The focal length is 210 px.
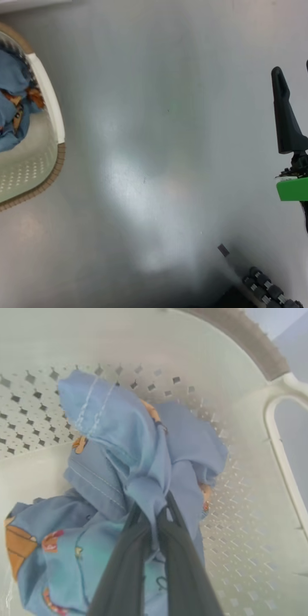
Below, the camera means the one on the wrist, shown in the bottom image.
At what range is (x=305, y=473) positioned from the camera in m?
0.314

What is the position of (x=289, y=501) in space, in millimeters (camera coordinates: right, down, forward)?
(86, 25, 131)

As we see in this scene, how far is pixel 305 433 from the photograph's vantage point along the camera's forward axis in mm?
317

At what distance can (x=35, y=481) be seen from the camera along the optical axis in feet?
0.656

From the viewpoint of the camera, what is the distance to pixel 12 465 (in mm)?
193

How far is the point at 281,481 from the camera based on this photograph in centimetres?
13.0

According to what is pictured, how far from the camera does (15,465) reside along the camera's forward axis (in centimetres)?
19.4

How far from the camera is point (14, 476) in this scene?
0.193 m

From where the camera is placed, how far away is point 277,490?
0.444 feet

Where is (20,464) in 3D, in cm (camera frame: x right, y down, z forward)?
(-12.4, 0.2, 19.5)

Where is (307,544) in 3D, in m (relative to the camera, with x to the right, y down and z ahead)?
(0.097, 0.053, 0.130)

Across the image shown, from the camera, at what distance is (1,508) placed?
0.621 ft
